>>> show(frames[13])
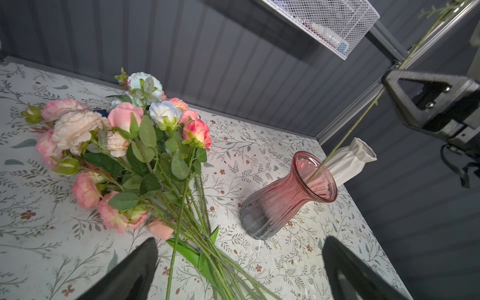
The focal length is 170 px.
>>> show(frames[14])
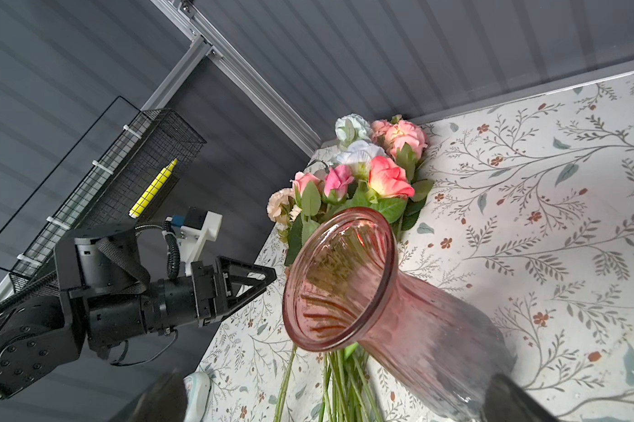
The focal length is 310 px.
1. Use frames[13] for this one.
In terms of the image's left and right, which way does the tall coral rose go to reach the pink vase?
right
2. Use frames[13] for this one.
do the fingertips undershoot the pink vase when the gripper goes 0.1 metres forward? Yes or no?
yes
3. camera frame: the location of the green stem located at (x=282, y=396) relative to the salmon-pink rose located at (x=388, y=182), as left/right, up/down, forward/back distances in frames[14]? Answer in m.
0.157 left, 0.300 down and 0.011 forward
